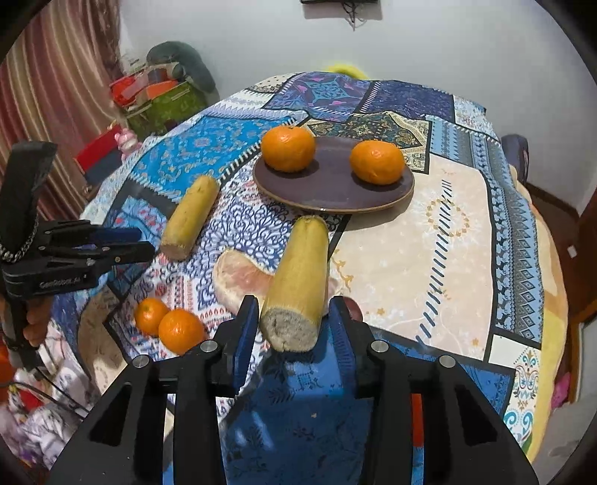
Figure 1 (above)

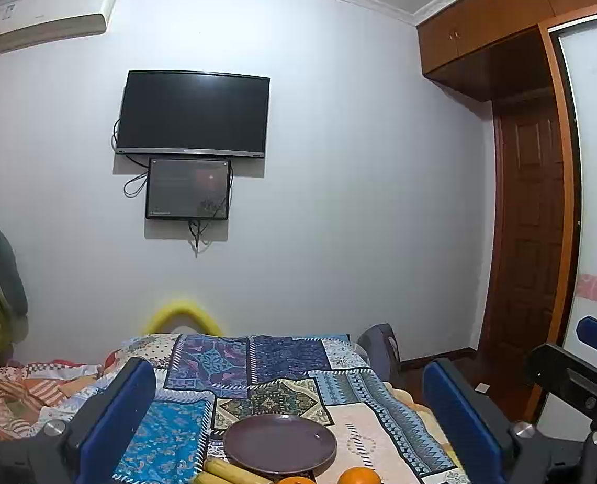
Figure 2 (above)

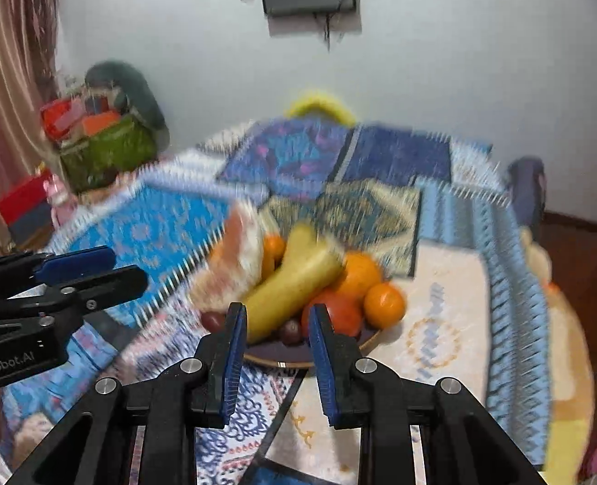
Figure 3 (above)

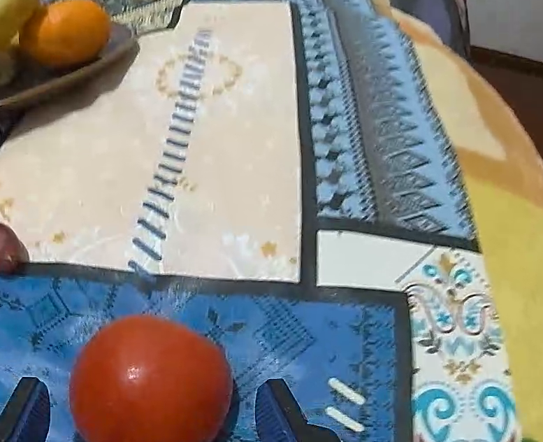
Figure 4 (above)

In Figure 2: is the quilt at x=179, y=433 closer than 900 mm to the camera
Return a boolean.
True
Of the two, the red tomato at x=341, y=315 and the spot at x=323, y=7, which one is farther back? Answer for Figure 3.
The spot at x=323, y=7
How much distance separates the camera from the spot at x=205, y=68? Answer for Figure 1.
Roughly 1125 mm
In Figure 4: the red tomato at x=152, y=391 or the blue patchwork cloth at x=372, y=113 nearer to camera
The red tomato
